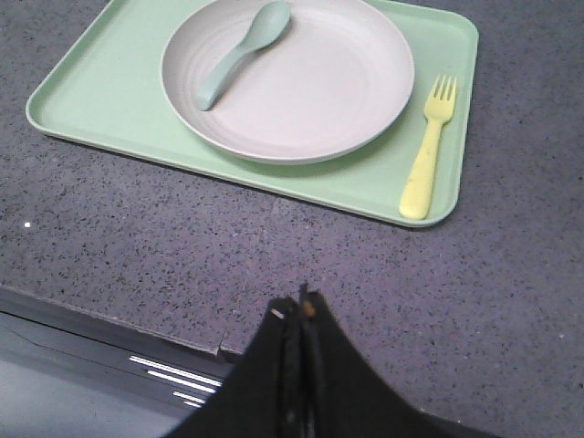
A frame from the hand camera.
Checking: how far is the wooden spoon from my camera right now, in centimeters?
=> No wooden spoon in this image
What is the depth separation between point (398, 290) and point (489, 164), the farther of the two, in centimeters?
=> Roughly 5.8 cm
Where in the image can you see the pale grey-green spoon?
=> (239, 56)
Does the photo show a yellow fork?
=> Yes
